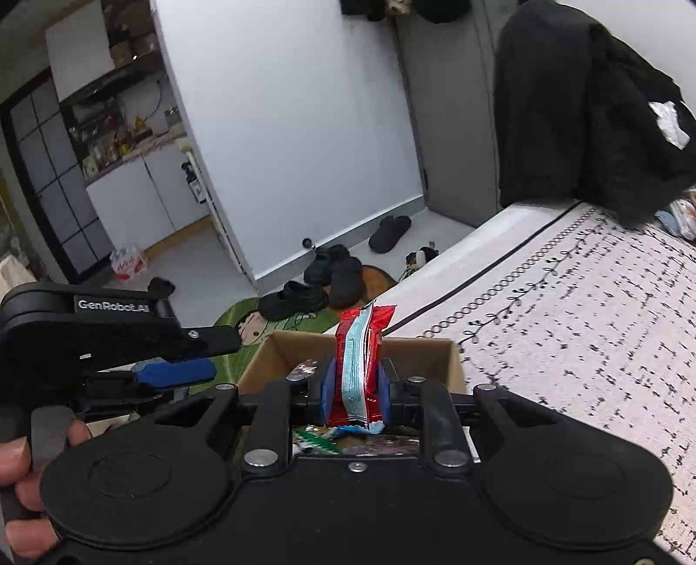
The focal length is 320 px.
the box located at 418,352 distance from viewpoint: 0.217 m
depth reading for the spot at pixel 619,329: 0.251 m
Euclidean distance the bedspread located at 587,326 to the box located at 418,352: 0.200 m
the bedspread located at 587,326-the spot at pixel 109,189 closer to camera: The bedspread located at 587,326
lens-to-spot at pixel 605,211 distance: 0.393 m
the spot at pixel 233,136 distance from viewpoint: 0.999 m
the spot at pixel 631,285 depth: 0.280 m
